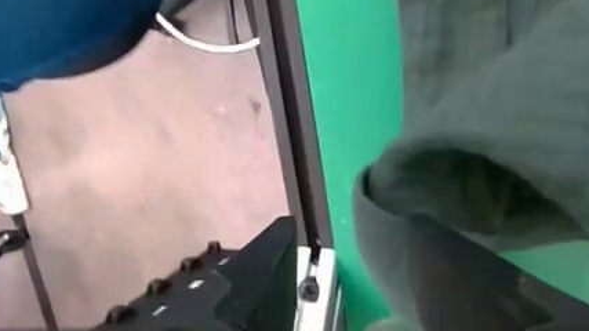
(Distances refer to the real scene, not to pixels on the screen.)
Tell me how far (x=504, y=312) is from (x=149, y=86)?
4.454 feet

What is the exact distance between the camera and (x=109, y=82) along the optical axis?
1.39 metres

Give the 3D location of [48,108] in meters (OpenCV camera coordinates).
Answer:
(-0.827, -0.194, 1.551)

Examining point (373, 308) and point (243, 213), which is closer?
point (373, 308)

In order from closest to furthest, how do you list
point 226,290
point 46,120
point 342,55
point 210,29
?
1. point 226,290
2. point 342,55
3. point 210,29
4. point 46,120

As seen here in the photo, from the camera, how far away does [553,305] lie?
63 millimetres

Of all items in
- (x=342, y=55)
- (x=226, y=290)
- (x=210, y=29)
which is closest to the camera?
(x=226, y=290)

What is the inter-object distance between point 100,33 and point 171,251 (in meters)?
1.18

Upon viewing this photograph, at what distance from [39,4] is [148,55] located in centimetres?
97.4

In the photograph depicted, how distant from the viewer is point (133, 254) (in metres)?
1.57

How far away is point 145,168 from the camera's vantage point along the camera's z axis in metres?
1.43

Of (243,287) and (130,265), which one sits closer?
(243,287)

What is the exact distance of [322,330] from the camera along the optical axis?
0.579 feet

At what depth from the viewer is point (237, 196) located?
1286 millimetres

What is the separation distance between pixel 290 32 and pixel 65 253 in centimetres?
184.3

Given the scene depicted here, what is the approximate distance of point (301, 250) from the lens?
19.7 cm

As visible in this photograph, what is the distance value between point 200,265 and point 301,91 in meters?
0.30

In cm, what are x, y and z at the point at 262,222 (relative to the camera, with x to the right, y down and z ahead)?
(-8.7, 16.0, 127.2)

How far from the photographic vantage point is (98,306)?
1755mm

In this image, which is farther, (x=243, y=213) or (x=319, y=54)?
(x=243, y=213)

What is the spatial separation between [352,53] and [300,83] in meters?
0.03

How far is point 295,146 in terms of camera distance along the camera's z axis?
0.19 m

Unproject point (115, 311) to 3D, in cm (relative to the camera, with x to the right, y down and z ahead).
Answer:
(-14.4, 11.7, 37.0)
